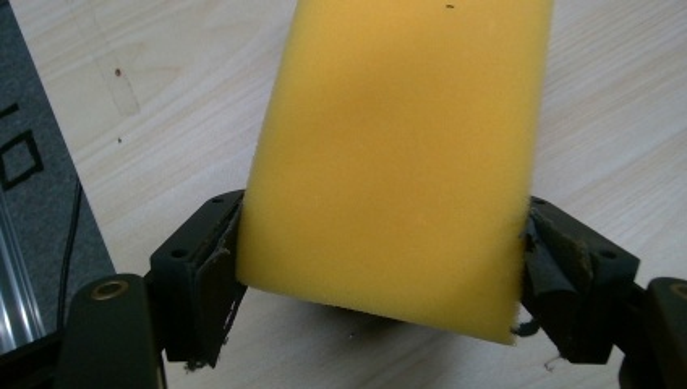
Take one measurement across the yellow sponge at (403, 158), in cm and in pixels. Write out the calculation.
Actual size: about 6.8 cm
Edges: (259, 142), (529, 172)
Apparent size = sqrt((529 - 259)^2 + (172 - 142)^2) = 272 px
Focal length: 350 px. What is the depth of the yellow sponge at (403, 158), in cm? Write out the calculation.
Distance from the camera = focal length * actual size / apparent size = 350 * 6.8 / 272 = 8.8 cm
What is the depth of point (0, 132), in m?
1.02
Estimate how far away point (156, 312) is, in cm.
6.5
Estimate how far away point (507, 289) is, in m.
0.08
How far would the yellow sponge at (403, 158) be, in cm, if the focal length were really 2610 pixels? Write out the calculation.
Distance from the camera = focal length * actual size / apparent size = 2610 * 6.8 / 272 = 65.2 cm
